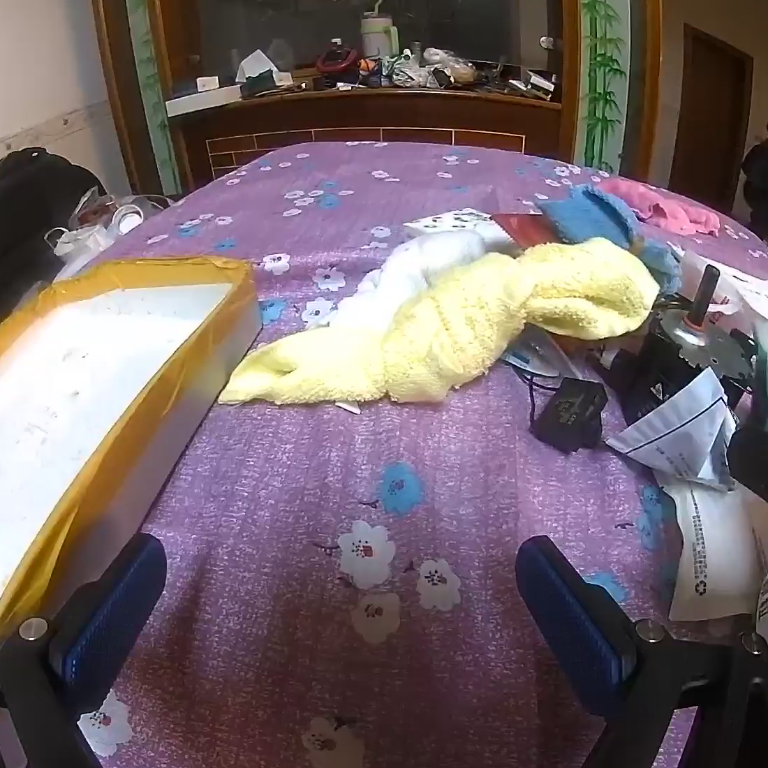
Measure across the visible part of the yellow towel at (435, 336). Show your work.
Real span ≈ 4.5 cm
Opposite edges: (420, 293), (454, 386)
Apparent span = sqrt((454 - 420)^2 + (386 - 293)^2) = 99 px
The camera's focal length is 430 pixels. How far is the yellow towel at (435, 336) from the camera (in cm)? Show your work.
Depth = focal length * real span / apparent span = 430 * 4.5 / 99 = 19.5 cm
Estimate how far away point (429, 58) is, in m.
0.867
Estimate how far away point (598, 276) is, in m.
0.160
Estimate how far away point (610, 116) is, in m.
0.884
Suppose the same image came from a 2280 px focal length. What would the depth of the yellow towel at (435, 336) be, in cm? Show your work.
Depth = focal length * real span / apparent span = 2280 * 4.5 / 99 = 103.6 cm
